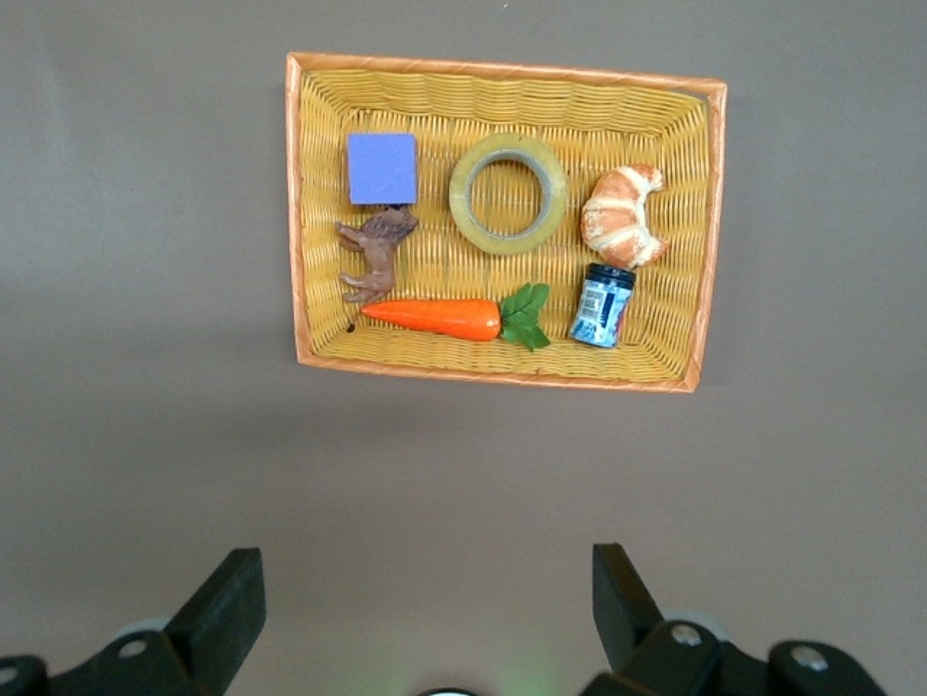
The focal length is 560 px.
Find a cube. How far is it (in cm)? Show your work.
Location: (381, 158)
Endpoints: (382, 134), (382, 203)
Apparent size = 203 − 134 = 69 px
Real size ≈ 6.0 cm
Distance from the camera = focal length × real size ÷ apparent size = 560 × 6.0 ÷ 69 = 48.7 cm
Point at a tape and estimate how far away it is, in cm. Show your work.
Location: (507, 145)
Endpoints: (507, 134), (507, 254)
Apparent size = 254 − 134 = 120 px
Real size ≈ 10.9 cm
Distance from the camera = focal length × real size ÷ apparent size = 560 × 10.9 ÷ 120 = 50.9 cm
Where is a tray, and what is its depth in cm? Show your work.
Location: (603, 119)
Endpoints: (289, 211), (717, 236)
Apparent size = √((717 − 289)² + (236 − 211)²) = 429 px
Real size ≈ 39.2 cm
Distance from the camera = focal length × real size ÷ apparent size = 560 × 39.2 ÷ 429 = 51.2 cm
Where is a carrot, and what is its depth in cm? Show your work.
Location: (474, 319)
Endpoints: (368, 317), (538, 317)
Apparent size = 538 − 368 = 170 px
Real size ≈ 17.3 cm
Distance from the camera = focal length × real size ÷ apparent size = 560 × 17.3 ÷ 170 = 57.0 cm
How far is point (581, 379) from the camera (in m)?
0.54
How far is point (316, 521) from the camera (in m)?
0.63
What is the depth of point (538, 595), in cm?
64.8
